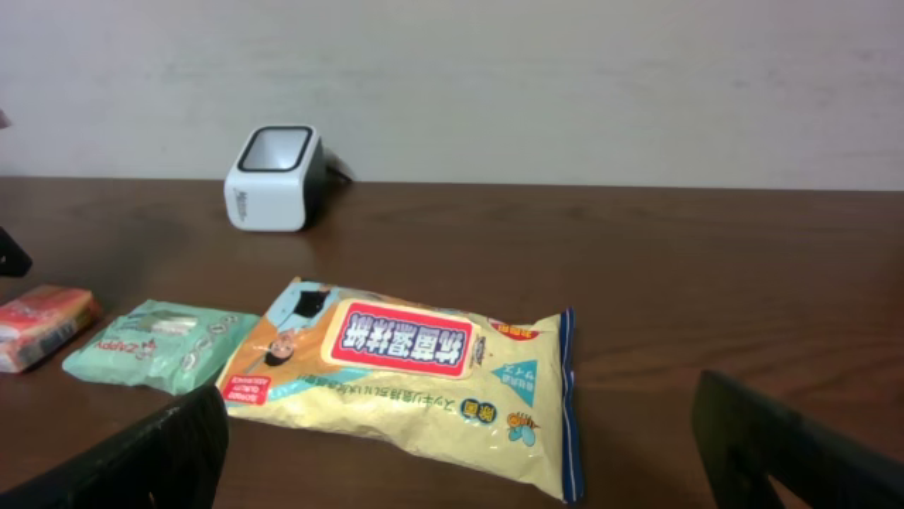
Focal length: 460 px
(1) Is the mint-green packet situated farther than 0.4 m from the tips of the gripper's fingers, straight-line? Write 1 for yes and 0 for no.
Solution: 0
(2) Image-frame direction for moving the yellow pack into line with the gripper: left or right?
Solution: right
